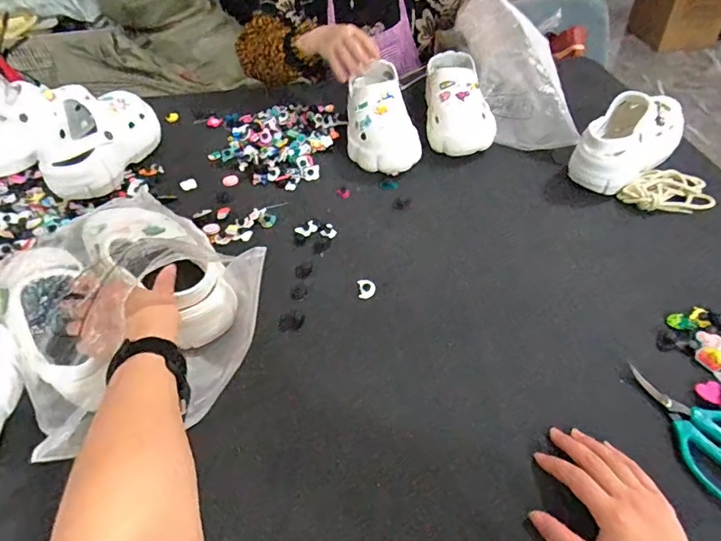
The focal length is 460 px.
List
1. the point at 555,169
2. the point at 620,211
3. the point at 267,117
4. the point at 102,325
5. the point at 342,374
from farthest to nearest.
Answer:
the point at 267,117
the point at 555,169
the point at 620,211
the point at 342,374
the point at 102,325

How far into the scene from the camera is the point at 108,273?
0.477 m

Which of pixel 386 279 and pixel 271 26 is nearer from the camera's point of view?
pixel 386 279

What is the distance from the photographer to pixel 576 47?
1319 millimetres

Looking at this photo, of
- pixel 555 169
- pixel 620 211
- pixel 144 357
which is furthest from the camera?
pixel 555 169

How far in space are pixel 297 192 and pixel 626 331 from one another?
530 millimetres

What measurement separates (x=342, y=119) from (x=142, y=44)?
6.705 feet

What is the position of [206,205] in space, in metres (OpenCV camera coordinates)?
(-0.248, -0.107, 0.768)

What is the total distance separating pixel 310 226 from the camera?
0.704 metres

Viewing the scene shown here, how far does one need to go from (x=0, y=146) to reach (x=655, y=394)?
1.019 m

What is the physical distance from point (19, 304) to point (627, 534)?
0.611 m

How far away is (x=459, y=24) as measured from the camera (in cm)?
88.7

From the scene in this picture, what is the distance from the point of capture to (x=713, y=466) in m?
0.423

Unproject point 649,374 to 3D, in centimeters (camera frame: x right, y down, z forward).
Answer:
(31.6, 11.4, 48.9)

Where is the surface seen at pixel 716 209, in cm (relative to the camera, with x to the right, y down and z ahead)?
(53.0, -9.1, 64.6)

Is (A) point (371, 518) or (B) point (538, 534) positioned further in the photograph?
(A) point (371, 518)

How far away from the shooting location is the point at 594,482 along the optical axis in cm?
40.3

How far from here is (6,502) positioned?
1.602ft

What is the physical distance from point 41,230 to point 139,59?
6.288ft

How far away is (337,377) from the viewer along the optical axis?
582 mm

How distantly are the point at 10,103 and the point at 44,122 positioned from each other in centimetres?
5.3

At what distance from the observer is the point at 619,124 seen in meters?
0.768

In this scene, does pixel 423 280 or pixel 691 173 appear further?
pixel 691 173
